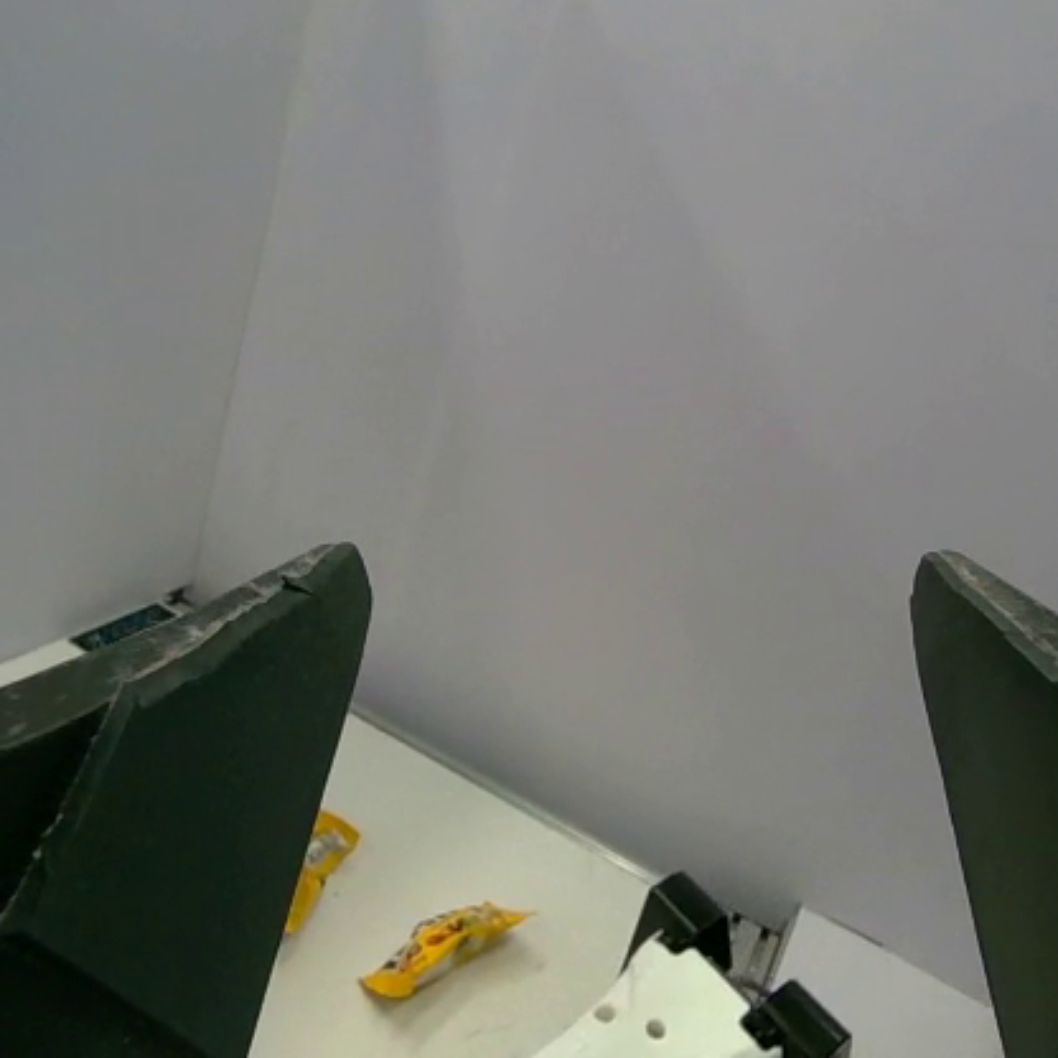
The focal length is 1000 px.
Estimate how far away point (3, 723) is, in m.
0.082
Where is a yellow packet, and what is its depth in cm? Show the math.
Pixel: (448, 942)
Endpoints: (367, 987), (501, 909)
Apparent span = √((501 − 367)² + (987 − 909)²) = 155 px
Real span ≈ 11.1 cm
Distance from the camera = focal length × real span / apparent span = 1000 × 11.1 / 155 = 71.6 cm
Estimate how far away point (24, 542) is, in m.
0.884
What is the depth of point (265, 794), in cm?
11.6
